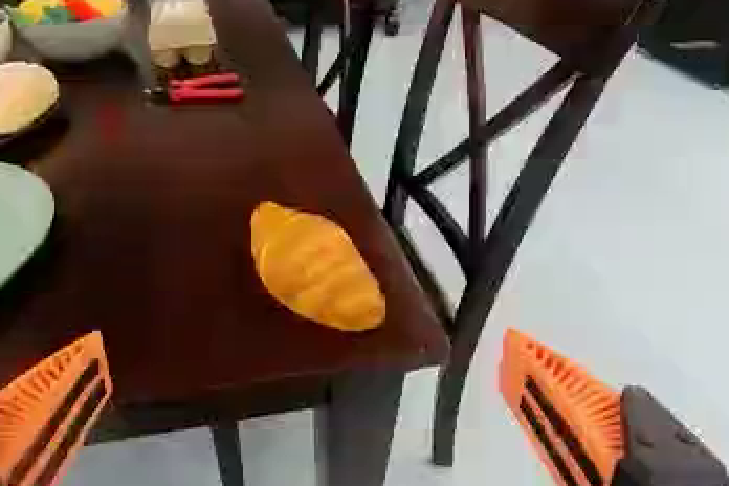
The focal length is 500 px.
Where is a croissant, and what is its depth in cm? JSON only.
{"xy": [311, 264], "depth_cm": 33.1}
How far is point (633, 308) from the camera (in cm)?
131.2
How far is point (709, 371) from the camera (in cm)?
115.5
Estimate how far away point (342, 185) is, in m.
0.475
